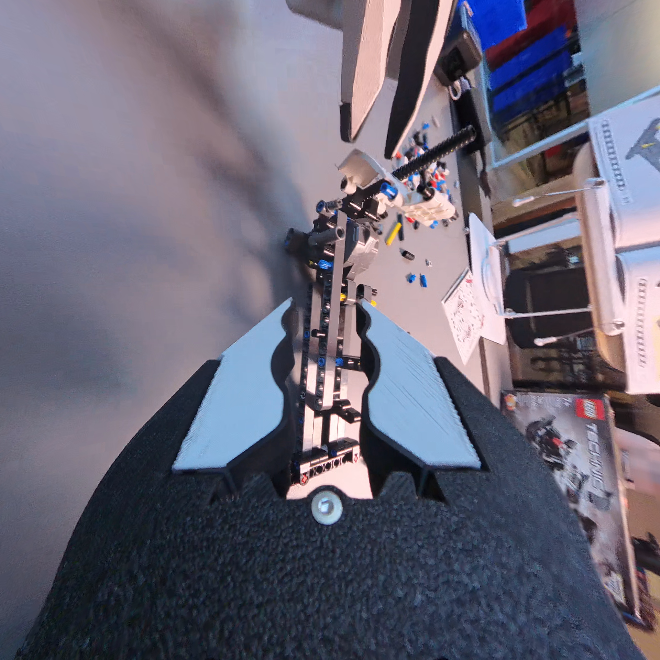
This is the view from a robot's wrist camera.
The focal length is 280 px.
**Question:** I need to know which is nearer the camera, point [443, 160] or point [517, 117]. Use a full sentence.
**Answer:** Point [443, 160] and point [517, 117] differ in depth, and the closer of them is point [443, 160].

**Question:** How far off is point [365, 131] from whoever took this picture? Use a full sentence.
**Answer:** The distance from the camera to point [365, 131] comes out to 285 mm.

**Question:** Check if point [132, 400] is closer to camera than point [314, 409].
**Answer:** Yes

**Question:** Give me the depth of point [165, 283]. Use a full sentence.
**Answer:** Seen from the camera, point [165, 283] lies at a depth of 141 mm.

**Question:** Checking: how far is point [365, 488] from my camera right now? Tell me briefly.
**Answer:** The photo places point [365, 488] at a depth of 229 mm.

